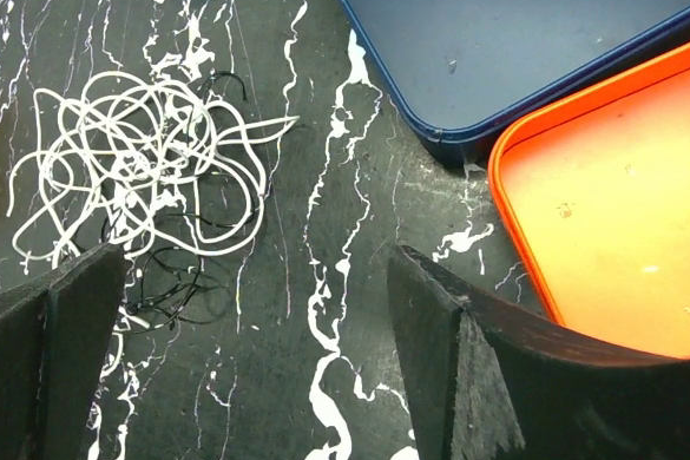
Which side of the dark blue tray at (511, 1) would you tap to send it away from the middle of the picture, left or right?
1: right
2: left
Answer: 2
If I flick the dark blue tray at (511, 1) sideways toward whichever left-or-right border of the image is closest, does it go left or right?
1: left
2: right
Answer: 2
